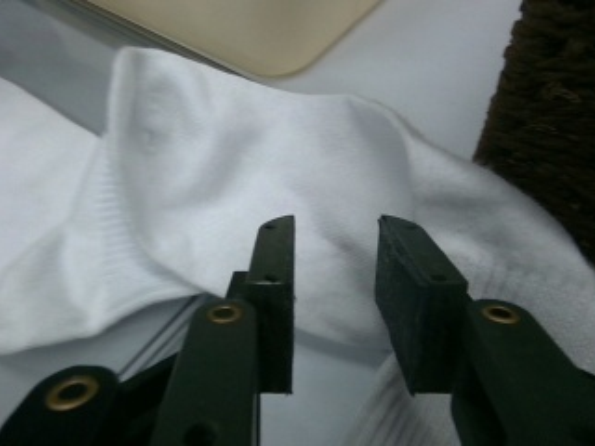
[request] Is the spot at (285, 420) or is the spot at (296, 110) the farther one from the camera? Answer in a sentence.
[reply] Of the two, the spot at (285, 420) and the spot at (296, 110), the farther is the spot at (296, 110).
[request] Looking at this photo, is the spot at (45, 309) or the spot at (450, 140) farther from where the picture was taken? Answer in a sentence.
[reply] Between the spot at (450, 140) and the spot at (45, 309), the one that lies farther from the camera is the spot at (450, 140).
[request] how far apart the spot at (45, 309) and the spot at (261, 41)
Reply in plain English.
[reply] Straight-line distance, the spot at (45, 309) to the spot at (261, 41): 138 mm.
